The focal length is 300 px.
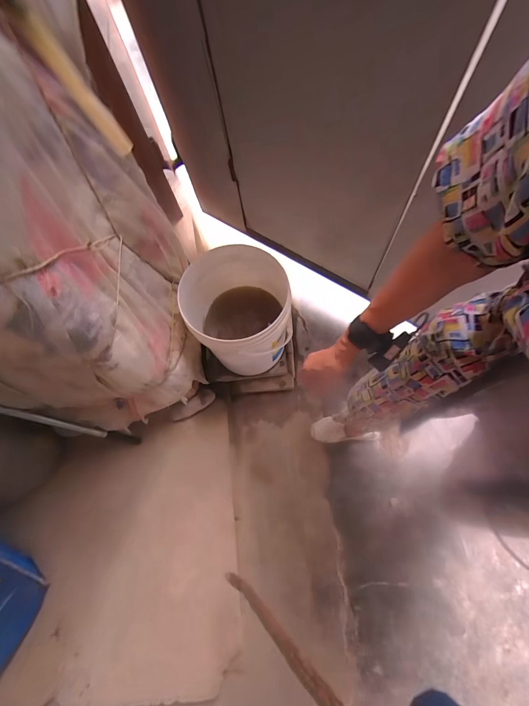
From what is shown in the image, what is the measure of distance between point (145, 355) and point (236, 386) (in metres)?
0.471

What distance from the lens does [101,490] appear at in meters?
1.051

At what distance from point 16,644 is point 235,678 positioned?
66.3 centimetres

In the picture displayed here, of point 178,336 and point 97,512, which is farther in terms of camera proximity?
point 97,512

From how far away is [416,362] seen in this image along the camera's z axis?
52.0 centimetres

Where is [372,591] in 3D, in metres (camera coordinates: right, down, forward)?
(0.340, 0.754, 0.928)

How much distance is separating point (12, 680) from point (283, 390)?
1.189 meters

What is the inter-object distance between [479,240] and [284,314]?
0.510m

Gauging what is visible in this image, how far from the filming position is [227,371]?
1.099 m

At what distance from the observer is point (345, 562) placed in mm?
957

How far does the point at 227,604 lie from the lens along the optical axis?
91.9 centimetres

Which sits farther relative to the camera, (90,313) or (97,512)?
(97,512)

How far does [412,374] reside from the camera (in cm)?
52.7

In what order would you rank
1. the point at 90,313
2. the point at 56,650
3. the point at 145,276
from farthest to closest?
the point at 56,650 → the point at 145,276 → the point at 90,313

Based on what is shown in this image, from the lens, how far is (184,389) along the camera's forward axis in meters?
0.925

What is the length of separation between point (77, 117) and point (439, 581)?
145.8 cm

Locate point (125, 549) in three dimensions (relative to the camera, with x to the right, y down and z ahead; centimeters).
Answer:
(-46.3, 65.5, 99.2)

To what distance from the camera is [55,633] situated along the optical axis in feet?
2.977

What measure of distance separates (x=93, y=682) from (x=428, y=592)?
1.024m

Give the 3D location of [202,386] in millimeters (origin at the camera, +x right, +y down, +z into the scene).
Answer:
(-225, 123, 1082)

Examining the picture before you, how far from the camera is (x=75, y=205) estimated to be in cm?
48.8

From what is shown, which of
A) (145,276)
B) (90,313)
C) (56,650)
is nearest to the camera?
(90,313)
